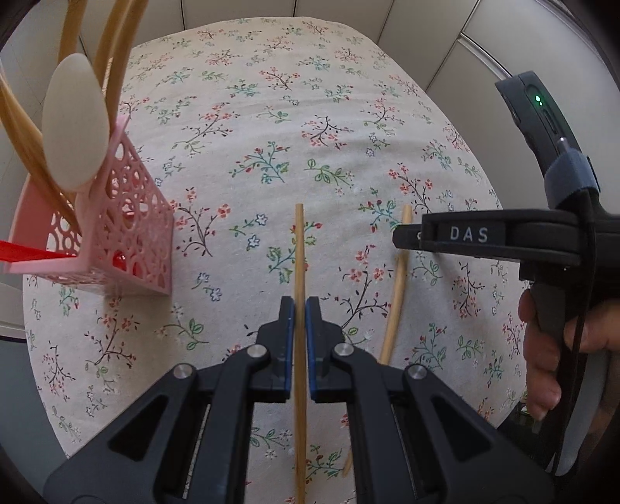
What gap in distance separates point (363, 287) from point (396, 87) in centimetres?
30.1

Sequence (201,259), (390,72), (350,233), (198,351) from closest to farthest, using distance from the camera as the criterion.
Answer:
1. (198,351)
2. (201,259)
3. (350,233)
4. (390,72)

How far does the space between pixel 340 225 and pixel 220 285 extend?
0.332 feet

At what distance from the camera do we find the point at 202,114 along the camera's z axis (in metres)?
0.213

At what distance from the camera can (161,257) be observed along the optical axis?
141 mm

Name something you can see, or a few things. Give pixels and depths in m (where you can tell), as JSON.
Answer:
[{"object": "pink perforated utensil holder", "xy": [116, 240], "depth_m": 0.084}, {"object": "red utensil", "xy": [23, 250]}, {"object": "white spoon", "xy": [73, 124]}, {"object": "wooden chopstick", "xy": [299, 248]}, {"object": "floral cloth", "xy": [271, 116], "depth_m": 0.221}]

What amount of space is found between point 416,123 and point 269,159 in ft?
0.654

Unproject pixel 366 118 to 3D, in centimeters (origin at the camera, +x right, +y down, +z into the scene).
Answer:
(7.7, -14.3, 23.8)

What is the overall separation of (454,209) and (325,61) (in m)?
0.274

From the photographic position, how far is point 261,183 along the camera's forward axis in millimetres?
190

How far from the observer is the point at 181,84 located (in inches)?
8.99

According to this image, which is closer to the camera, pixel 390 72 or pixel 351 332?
pixel 351 332

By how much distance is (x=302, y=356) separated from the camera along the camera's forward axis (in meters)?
0.106

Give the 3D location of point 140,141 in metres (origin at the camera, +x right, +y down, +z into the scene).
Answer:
(-0.167, -0.107, 0.194)

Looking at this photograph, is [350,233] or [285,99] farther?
[285,99]

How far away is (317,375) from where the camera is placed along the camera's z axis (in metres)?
0.064

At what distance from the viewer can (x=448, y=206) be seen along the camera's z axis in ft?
0.696

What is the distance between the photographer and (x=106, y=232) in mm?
76
